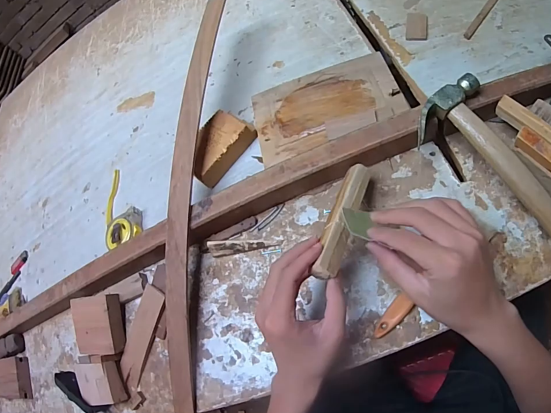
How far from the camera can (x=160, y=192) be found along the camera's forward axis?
0.599 m

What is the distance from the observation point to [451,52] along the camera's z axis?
20.00 inches

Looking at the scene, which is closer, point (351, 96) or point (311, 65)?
point (351, 96)

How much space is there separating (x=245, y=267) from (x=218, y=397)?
7.38 inches

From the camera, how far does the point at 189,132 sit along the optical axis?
0.513 metres

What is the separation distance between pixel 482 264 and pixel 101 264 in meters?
0.553

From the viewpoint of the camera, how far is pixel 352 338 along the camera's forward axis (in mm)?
401

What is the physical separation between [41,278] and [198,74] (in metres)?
0.576

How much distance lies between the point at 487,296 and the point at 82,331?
0.591 metres

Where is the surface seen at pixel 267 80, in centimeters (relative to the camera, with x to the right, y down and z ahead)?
(-2.1, -22.3, 60.6)

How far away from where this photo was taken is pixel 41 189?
0.797m

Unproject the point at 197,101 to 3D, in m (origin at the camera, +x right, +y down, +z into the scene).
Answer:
(-0.124, -0.160, 0.522)

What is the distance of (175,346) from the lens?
45.6 centimetres

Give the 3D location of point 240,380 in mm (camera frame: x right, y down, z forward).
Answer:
(-55, 228, 434)

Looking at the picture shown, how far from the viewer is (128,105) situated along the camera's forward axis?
741 mm

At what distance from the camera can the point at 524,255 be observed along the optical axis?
35.7 cm

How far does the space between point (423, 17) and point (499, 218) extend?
16.02 inches

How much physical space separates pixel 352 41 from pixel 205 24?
0.861 ft

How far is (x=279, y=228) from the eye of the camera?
48.9cm
